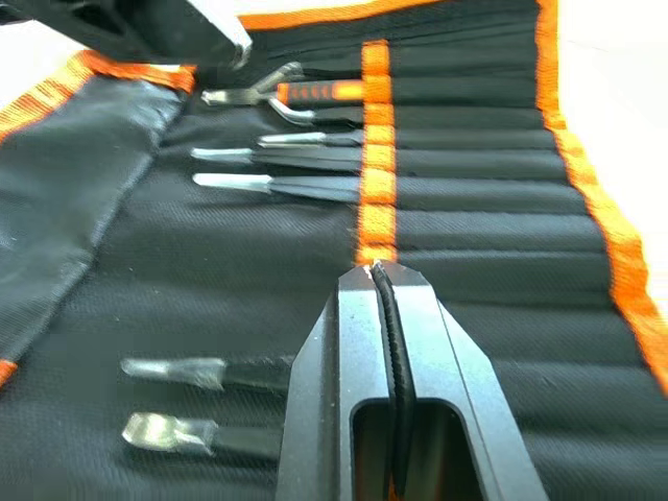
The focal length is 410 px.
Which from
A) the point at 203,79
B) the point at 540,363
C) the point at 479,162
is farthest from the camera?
the point at 203,79

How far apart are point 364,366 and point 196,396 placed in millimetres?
49

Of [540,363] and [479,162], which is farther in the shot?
[479,162]

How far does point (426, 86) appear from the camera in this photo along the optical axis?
0.544ft

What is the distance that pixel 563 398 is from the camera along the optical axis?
0.289ft

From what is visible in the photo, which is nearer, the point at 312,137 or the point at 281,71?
the point at 312,137

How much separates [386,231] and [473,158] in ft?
0.15

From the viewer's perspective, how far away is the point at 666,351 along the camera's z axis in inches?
3.74

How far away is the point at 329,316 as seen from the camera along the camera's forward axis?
7.7cm

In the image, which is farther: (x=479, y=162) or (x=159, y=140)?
(x=159, y=140)

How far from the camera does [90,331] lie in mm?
103

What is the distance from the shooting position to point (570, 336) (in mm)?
98

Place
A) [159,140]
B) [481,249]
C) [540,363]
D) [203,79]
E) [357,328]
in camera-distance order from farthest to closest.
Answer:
[203,79]
[159,140]
[481,249]
[540,363]
[357,328]

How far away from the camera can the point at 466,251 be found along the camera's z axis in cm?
11.4

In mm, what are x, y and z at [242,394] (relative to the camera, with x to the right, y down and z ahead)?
(-20, 33, 92)

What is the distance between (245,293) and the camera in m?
0.11

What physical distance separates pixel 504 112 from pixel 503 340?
0.317 ft

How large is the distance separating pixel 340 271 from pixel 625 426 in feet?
0.23

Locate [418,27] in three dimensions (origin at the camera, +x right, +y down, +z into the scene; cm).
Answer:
(3.7, -9.5, 17.6)

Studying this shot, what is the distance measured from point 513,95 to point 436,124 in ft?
0.11

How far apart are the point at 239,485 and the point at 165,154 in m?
0.12

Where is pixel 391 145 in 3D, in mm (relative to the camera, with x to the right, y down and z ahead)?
(22, -37, 149)

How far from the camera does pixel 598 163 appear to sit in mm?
133
